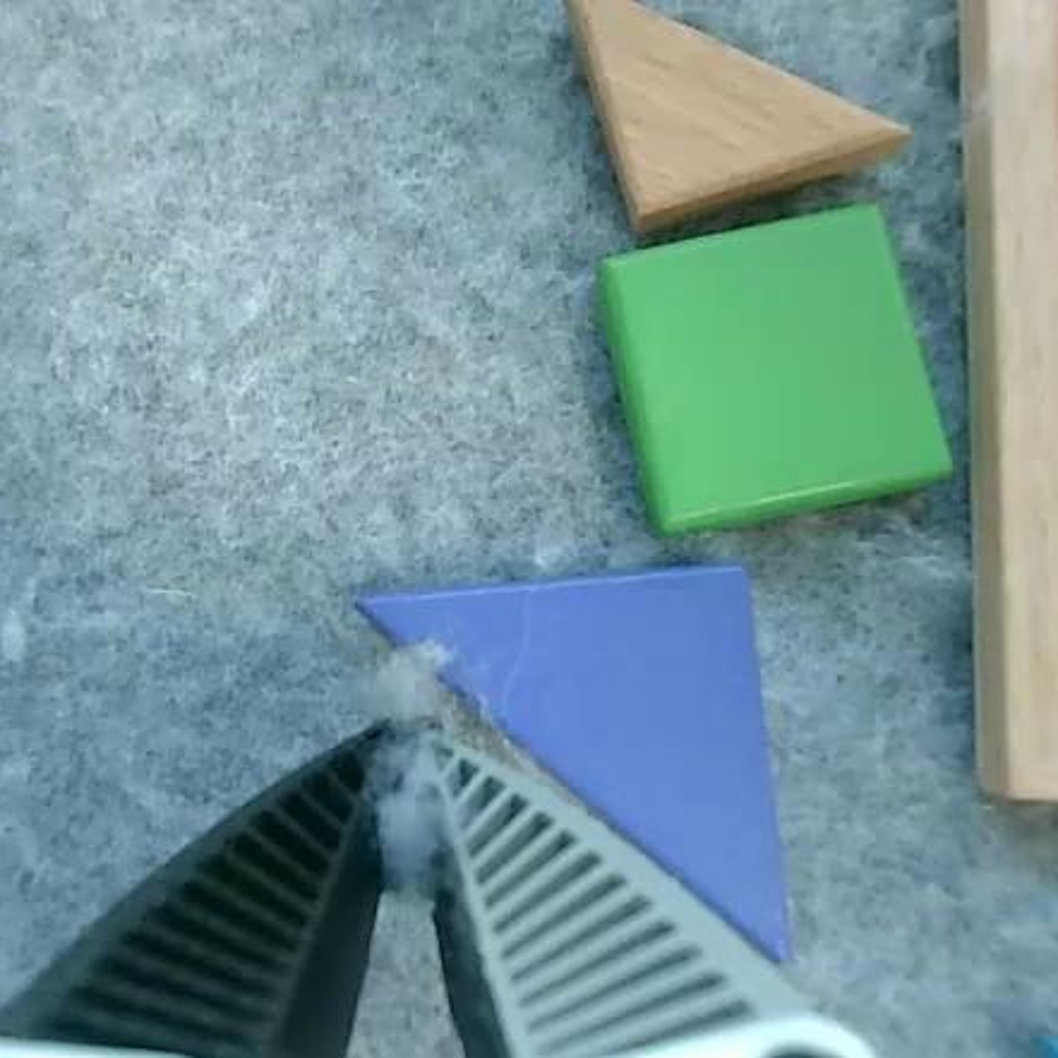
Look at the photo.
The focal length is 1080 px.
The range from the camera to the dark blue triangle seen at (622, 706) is 5.0 inches.
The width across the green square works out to 1.4 inches.
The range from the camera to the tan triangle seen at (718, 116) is 5.3 inches.
